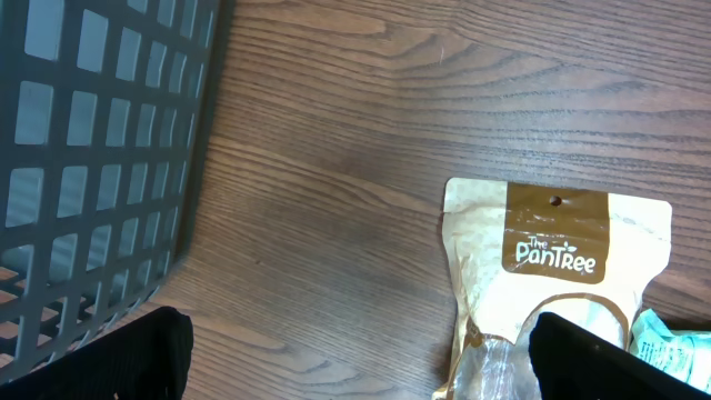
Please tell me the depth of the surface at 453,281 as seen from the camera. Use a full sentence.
In this image, the depth of the surface at 453,281 is roughly 276 mm.
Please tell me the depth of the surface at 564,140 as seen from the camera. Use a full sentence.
In this image, the depth of the surface at 564,140 is roughly 261 mm.
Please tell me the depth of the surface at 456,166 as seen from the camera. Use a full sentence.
In this image, the depth of the surface at 456,166 is roughly 278 mm.
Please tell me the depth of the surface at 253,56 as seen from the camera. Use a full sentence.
In this image, the depth of the surface at 253,56 is roughly 300 mm.
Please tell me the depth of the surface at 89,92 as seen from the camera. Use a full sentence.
In this image, the depth of the surface at 89,92 is roughly 171 mm.
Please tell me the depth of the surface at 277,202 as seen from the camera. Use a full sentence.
In this image, the depth of the surface at 277,202 is roughly 310 mm.
